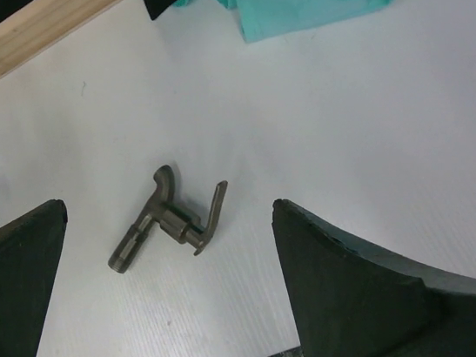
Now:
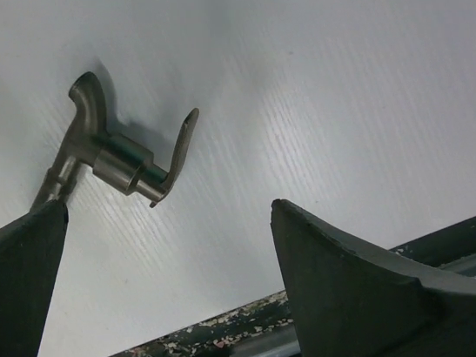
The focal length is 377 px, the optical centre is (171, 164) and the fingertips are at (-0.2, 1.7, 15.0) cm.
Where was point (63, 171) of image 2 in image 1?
[141, 224]
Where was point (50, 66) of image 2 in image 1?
[142, 163]
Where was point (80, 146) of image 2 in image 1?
[155, 208]
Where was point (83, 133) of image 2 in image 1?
[157, 200]
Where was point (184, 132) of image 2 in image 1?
[217, 192]
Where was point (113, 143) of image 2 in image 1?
[175, 207]
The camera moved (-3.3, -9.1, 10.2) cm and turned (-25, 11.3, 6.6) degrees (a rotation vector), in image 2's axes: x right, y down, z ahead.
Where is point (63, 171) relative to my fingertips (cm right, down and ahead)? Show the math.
Same point in image 1: (141, 224)
Lens distortion: small
Corrected for the turn = (141, 224) rotated by (25, -11.3, -6.6) degrees = (59, 63)
Disparity in y = 63 - 171 = -108 px
Pixels from centre = 63 - 164 = -101 px
Depth = (focal length * move down - pixels from centre * move ahead) / disparity = (377 * (-9.1) - (-101) * 10.2) / (-108) = (-3430.7 - (-1030.2)) / (-108) = -2400.5 / (-108) = 22.2 cm
Right of the camera = (x - centre x) * depth / focal length = (63 - 171) * 22.2 / 377 = -6.4 cm
Down from the camera = (y - centre y) * depth / focal length = (171 - 164) * 22.2 / 377 = 0.4 cm
From the fingertips = (right, down, depth) - fingertips = (-6.4, 0.4, 22.2) - (-0.2, 1.7, 15.0) = (-6.2, -1.3, 7.2) cm
Would the fingertips close on that exact spot? no
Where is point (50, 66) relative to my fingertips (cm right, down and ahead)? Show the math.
Same point in image 1: (142, 163)
Lens distortion: small
Corrected for the turn = (142, 163) rotated by (25, -11.3, -6.6) degrees = (46, -8)
Disparity in y = -8 - 66 = -74 px
Pixels from centre = -8 - 164 = -172 px
Depth = (focal length * move down - pixels from centre * move ahead) / disparity = (377 * (-9.1) - (-172) * 10.2) / (-74) = (-3430.7 - (-1754.4)) / (-74) = -1676.3 / (-74) = 22.7 cm
Right of the camera = (x - centre x) * depth / focal length = (50 - 171) * 22.7 / 377 = -7.3 cm
Down from the camera = (y - centre y) * depth / focal length = (66 - 164) * 22.7 / 377 = -5.9 cm
From the fingertips = (right, down, depth) - fingertips = (-7.3, -5.9, 22.7) - (-0.2, 1.7, 15.0) = (-7.1, -7.6, 7.7) cm
Would the fingertips close on that exact spot? no
